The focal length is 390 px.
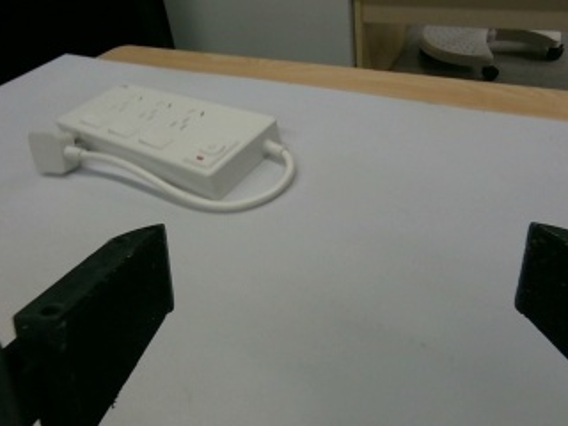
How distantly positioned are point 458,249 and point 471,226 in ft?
0.073

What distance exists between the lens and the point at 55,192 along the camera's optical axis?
0.339 metres

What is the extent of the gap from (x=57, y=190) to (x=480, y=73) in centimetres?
173.7

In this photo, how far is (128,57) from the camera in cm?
61.4

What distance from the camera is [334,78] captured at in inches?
18.08

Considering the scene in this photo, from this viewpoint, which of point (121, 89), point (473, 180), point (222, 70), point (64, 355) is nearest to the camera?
point (64, 355)

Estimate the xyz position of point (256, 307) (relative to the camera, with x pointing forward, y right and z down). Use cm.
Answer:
(22.1, -1.5, 5.4)

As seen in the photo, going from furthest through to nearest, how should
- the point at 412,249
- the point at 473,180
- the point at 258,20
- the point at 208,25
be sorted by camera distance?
the point at 208,25 > the point at 258,20 > the point at 473,180 > the point at 412,249

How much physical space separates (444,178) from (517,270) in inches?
3.50

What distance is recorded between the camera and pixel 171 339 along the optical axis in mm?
215

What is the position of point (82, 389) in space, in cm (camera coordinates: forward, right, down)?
(6.3, -3.2, 2.8)

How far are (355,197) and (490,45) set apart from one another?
6.156 ft

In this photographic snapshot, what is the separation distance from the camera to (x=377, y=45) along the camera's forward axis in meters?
1.521

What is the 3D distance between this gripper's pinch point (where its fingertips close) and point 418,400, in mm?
106

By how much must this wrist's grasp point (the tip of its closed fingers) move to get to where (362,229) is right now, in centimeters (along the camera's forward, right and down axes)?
(14.0, 3.6, 0.3)

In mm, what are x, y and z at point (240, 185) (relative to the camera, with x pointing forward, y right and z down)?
(305, -33, -22)

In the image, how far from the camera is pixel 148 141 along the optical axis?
0.326 metres

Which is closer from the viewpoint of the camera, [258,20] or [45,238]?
[45,238]

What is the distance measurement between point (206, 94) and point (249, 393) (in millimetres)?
335

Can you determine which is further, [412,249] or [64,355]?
[412,249]

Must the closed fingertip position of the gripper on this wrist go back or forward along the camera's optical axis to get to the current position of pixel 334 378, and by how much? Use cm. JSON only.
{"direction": "forward", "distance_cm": 7.3}

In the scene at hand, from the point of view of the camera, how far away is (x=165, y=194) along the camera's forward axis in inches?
12.32

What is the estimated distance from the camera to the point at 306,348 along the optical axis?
0.198 metres

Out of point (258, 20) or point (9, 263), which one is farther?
point (258, 20)

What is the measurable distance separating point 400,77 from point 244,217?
28.1 centimetres

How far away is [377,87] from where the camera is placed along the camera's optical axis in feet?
1.408

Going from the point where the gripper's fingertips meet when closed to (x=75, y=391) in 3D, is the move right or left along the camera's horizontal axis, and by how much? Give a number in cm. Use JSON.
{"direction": "left", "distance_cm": 4.9}
